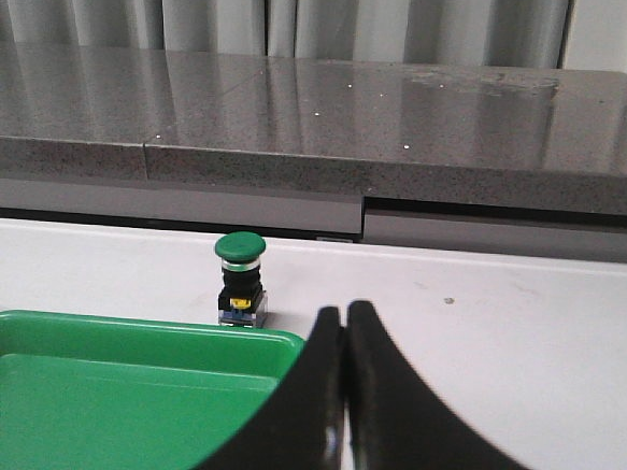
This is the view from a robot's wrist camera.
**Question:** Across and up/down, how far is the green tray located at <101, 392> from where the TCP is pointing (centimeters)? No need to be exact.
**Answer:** left: 17cm and down: 18cm

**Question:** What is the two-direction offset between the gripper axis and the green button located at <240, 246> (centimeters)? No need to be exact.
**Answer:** left: 8cm and down: 10cm

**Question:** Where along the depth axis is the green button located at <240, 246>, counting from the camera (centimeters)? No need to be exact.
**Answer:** about 40cm

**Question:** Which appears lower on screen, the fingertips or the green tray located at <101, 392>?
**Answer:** the green tray located at <101, 392>

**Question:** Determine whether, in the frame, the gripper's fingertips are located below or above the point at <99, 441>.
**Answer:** above

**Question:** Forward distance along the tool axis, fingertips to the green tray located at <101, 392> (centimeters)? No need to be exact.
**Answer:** about 19cm

